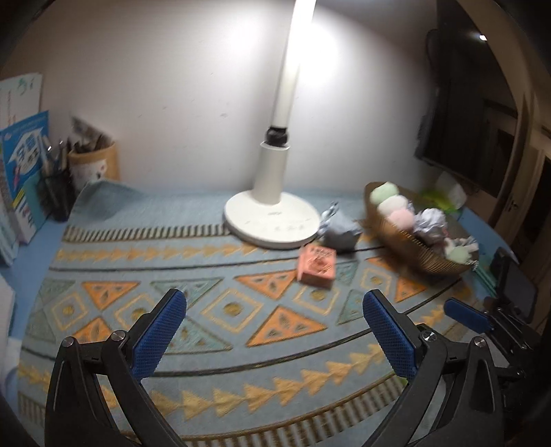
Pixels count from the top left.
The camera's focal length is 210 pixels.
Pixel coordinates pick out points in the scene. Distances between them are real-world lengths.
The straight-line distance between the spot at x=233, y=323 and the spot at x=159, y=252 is 13.9 cm.
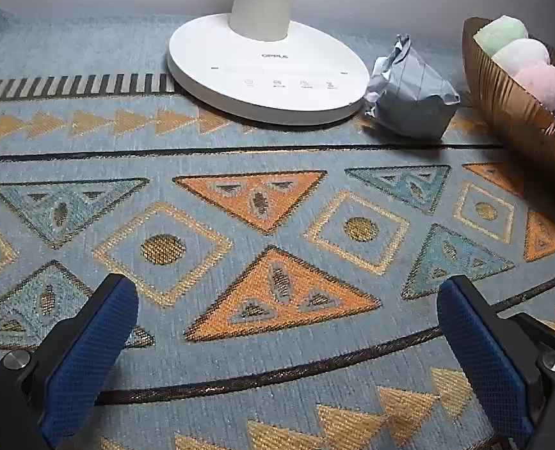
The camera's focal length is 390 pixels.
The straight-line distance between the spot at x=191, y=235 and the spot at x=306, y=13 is 28.4 cm.
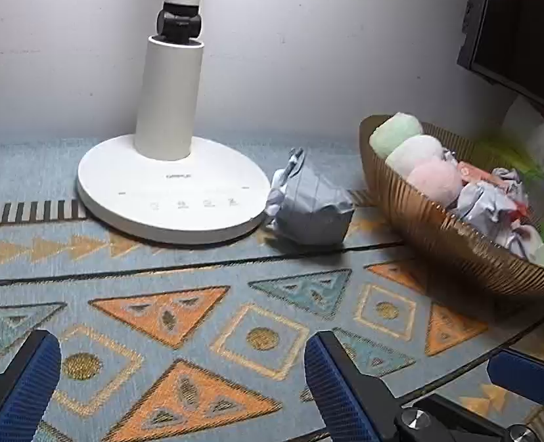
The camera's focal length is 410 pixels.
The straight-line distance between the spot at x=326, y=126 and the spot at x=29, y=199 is 34.5 cm.
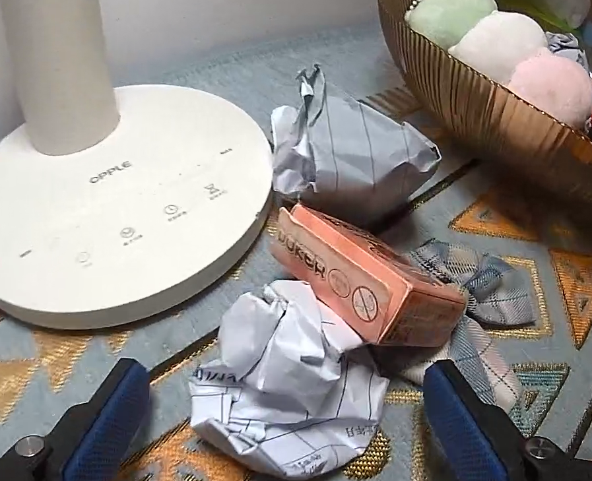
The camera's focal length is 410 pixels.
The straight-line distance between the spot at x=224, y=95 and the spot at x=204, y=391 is 19.7 cm.
